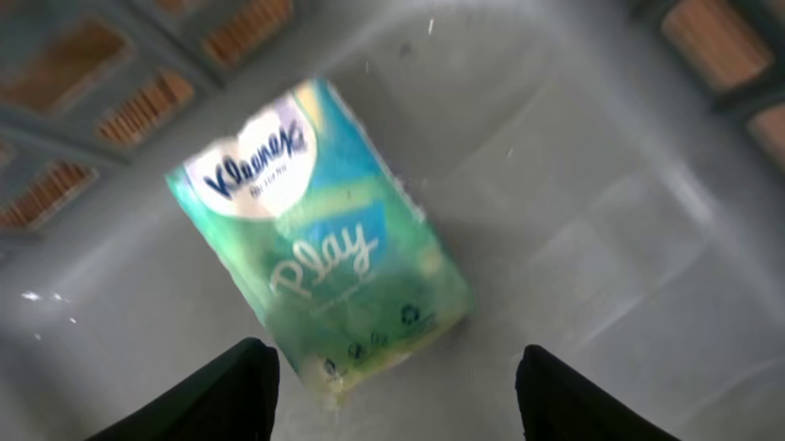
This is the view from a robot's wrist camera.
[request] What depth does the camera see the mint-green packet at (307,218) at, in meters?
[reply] Roughly 0.099 m
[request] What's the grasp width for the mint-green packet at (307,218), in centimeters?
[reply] Roughly 4.8 cm
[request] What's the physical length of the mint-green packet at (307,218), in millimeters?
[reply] Roughly 72 mm
